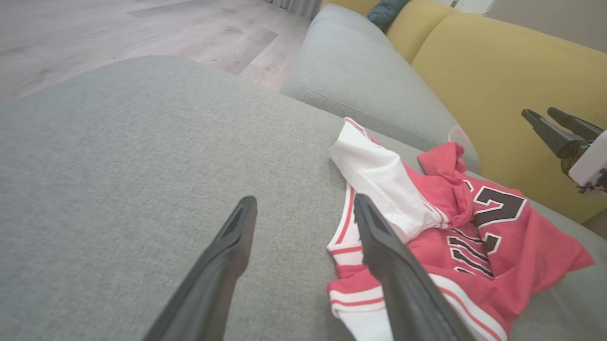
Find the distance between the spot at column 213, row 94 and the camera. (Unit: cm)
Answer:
31.4 cm
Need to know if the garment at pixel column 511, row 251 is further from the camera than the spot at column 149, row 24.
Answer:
no
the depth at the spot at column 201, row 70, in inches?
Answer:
14.4 in
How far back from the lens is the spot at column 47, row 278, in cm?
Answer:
12.3 cm
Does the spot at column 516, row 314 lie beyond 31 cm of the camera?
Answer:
no
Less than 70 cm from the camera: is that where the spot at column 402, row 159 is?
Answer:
yes
